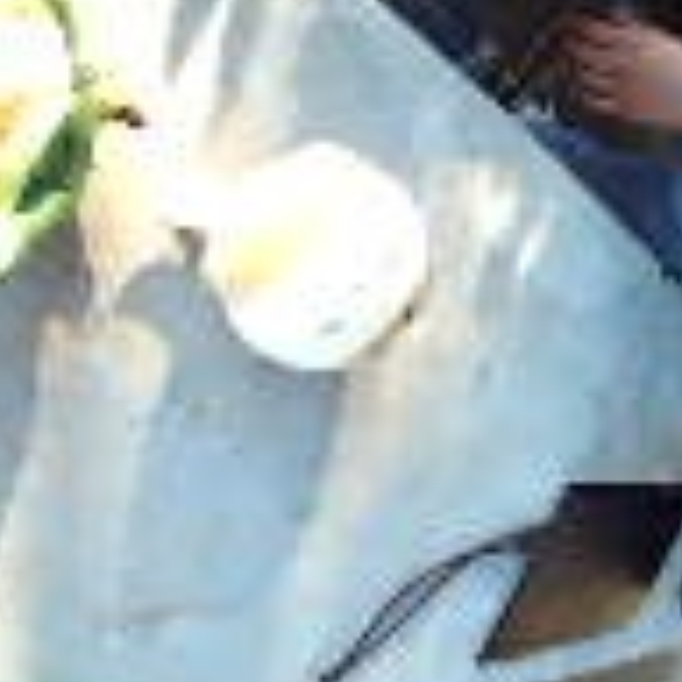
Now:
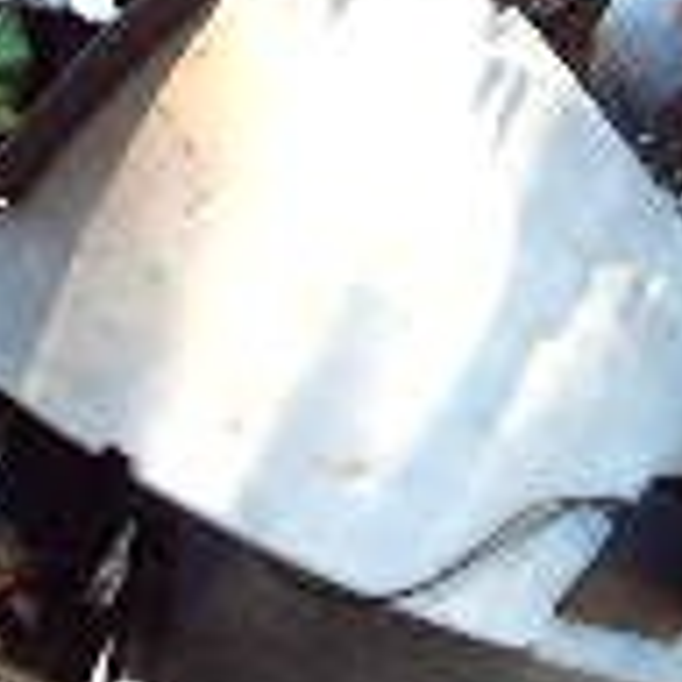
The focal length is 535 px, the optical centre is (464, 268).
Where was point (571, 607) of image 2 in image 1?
[500, 648]
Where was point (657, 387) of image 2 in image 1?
[547, 385]
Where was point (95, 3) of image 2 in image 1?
out of view
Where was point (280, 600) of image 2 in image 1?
hidden
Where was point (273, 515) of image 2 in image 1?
out of view
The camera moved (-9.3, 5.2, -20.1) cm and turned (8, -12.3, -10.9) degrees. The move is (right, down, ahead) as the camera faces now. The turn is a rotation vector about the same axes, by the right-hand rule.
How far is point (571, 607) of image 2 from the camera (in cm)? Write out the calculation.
Match in image 1: (500, 648)
Lens distortion: too large to triangulate
Depth ≈ 65.7 cm
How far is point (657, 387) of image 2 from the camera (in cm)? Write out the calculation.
Match in image 1: (547, 385)
Lens distortion: too large to triangulate
Depth ≈ 67.1 cm
